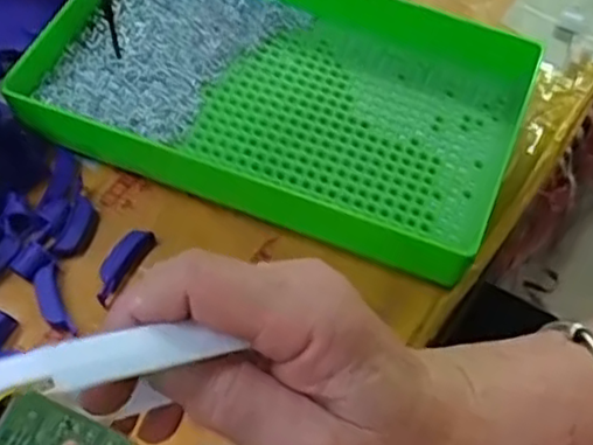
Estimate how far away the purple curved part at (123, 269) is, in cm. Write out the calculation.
Edge pixels: (152, 232), (98, 301)
Real size ≈ 4.2 cm
Size in pixels = sqrt((152 - 98)^2 + (301 - 232)^2) = 88 px
Focal length ≈ 790 px
Distance = focal length * real size / size in pixels = 790 * 4.2 / 88 = 37.7 cm
